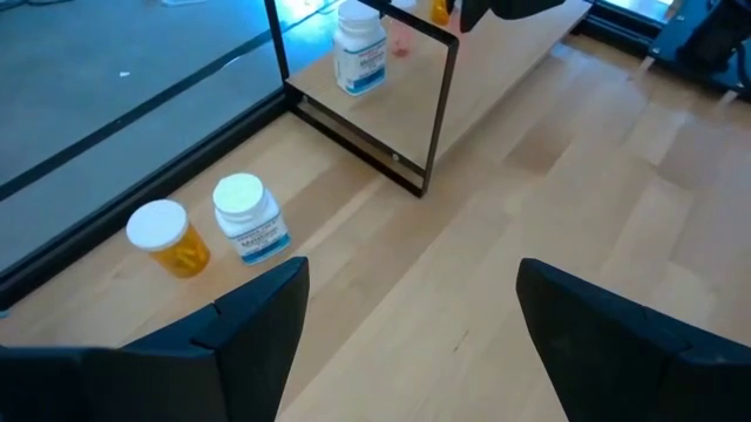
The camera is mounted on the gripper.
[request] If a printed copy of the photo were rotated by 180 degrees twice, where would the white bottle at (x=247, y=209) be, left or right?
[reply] left
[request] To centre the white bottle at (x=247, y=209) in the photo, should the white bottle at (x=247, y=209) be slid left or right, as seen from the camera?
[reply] right
